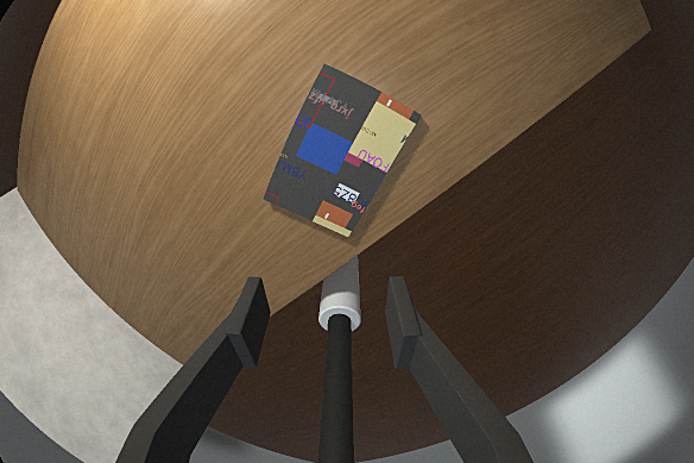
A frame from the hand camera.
(1) hmm, the spot at (281, 232)... left of my hand or right?
Solution: left
(2) hmm, the spot at (296, 131)... left of my hand or right?
Solution: left
(3) hmm, the spot at (453, 42)... left of my hand or right?
Solution: right
(4) Is the book less than 200 mm from the gripper's fingertips?
Solution: no
(5) Looking at the wrist camera feed, what's the up/down separation between the spot at (453, 42) and the gripper's pointing line in millimetres?
Solution: up by 187 mm
(6) Approach-axis distance from fingertips to the spot at (281, 232), please. I need it in millimetres.
Solution: roughly 307 mm
